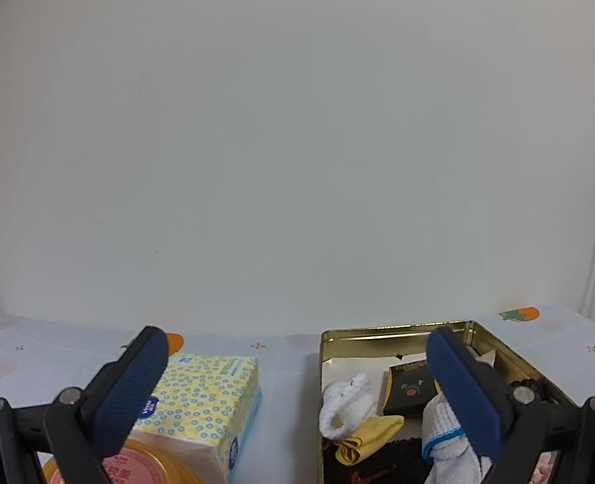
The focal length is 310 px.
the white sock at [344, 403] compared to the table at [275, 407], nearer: The white sock.
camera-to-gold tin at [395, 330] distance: 0.35m.
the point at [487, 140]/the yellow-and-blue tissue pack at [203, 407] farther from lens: The point at [487, 140].
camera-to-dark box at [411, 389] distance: 0.26m.
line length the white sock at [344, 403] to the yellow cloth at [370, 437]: 0.04m.
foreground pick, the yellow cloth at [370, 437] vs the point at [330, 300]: The yellow cloth at [370, 437].
